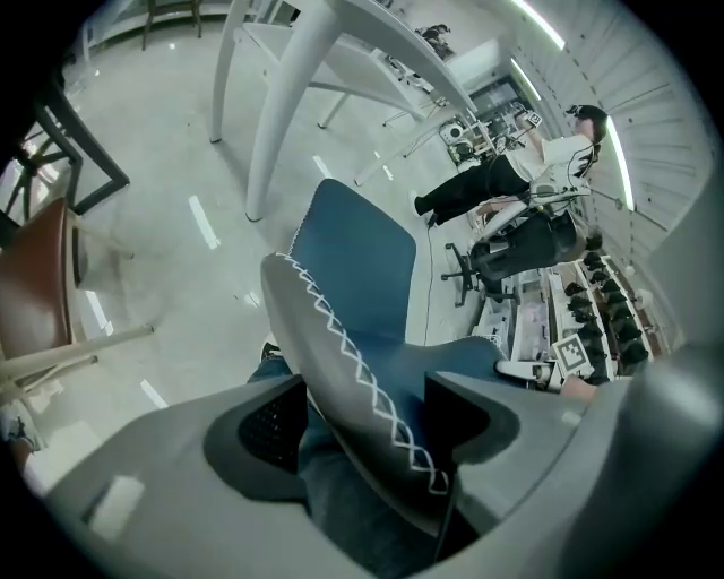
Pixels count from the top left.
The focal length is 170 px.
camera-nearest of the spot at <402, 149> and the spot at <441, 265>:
The spot at <402, 149>
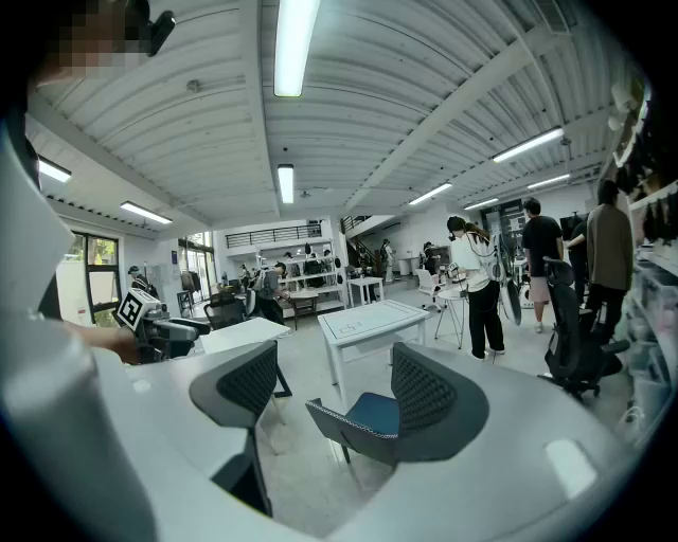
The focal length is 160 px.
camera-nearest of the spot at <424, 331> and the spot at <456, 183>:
The spot at <424, 331>
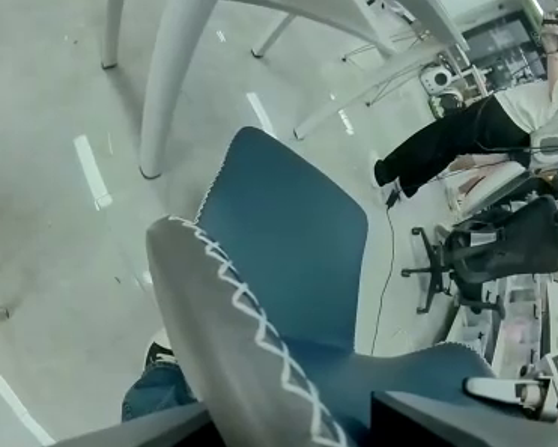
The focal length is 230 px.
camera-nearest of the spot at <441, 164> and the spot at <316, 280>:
The spot at <316, 280>
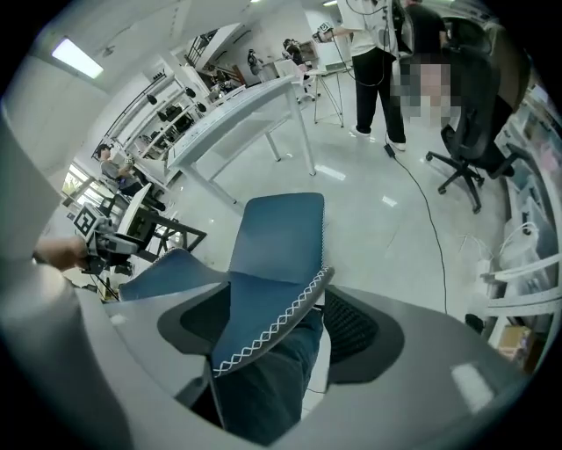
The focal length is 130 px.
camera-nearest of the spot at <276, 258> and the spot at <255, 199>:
The spot at <276, 258>
